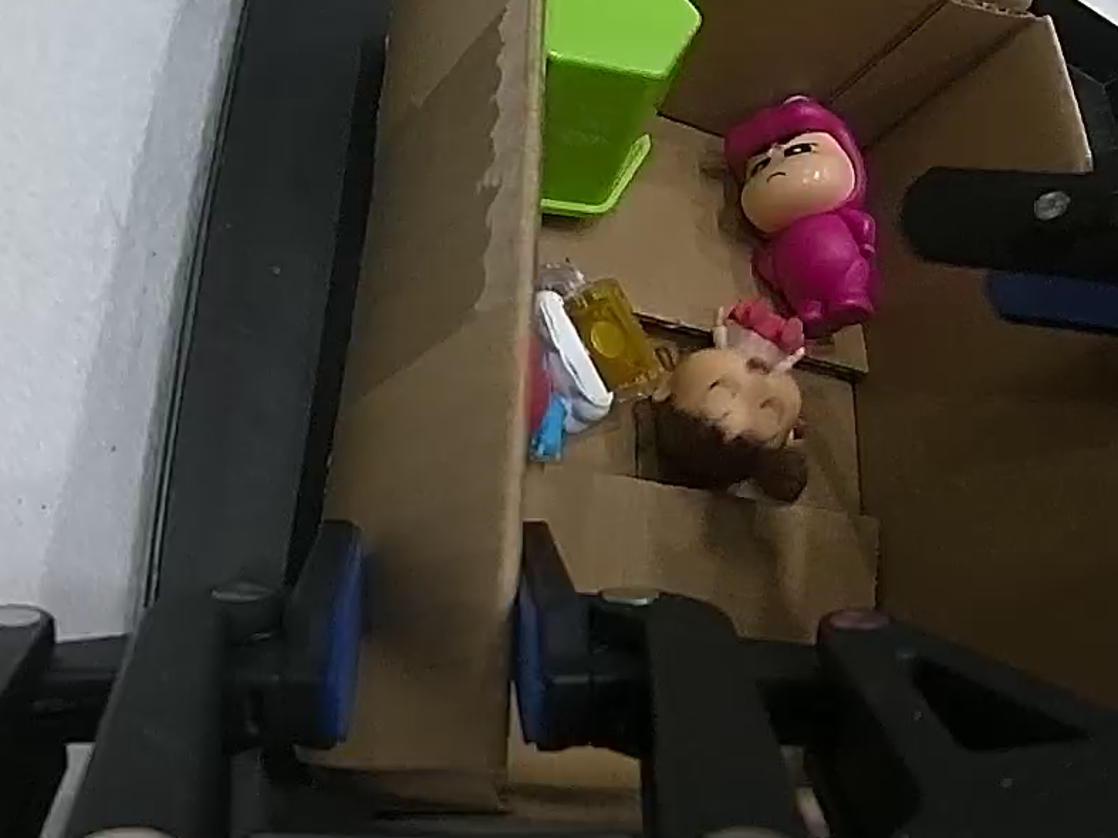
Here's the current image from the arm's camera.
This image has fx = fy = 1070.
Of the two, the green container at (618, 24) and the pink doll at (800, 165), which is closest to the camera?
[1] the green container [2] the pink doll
1
